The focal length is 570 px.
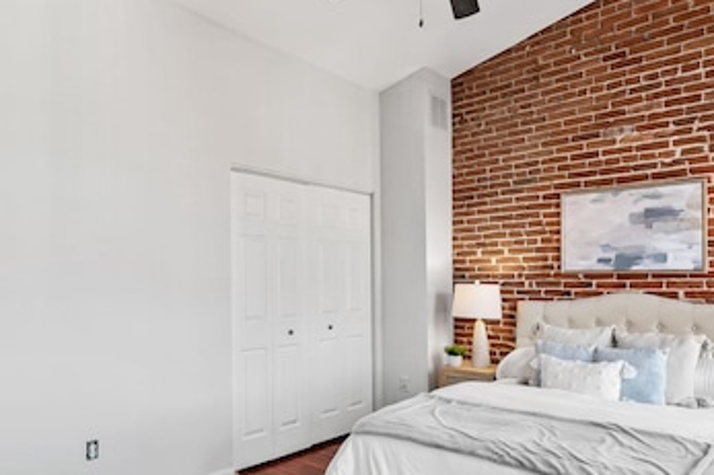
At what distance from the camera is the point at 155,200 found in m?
3.31

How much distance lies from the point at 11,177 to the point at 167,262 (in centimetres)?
92

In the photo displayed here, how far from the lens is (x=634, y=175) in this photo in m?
4.03

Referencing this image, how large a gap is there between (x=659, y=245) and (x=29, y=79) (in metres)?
3.86

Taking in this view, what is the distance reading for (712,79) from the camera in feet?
12.4

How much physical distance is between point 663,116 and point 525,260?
4.43 ft

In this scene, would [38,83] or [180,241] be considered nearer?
[38,83]

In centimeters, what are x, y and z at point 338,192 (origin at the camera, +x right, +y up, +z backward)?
(-15, 35, -467)

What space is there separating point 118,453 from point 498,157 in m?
3.52

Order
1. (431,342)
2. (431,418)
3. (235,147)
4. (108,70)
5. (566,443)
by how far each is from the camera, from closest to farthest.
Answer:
(566,443)
(431,418)
(108,70)
(235,147)
(431,342)

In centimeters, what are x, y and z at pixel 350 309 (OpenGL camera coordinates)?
(-6, -61, -470)

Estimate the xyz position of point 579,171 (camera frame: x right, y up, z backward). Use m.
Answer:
(1.63, 0.46, -4.29)

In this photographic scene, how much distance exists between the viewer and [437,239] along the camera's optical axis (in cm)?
478

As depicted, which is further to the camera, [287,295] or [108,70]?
[287,295]

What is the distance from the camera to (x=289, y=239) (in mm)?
4240

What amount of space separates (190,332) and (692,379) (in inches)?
114

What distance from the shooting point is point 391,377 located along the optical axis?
4.81 metres

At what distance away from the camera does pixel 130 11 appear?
130 inches

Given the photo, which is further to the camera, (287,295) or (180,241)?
(287,295)

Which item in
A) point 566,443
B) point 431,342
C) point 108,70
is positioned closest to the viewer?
point 566,443

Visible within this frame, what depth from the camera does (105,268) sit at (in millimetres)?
3051

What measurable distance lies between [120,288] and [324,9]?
7.14 ft

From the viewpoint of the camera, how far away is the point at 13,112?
9.10 feet
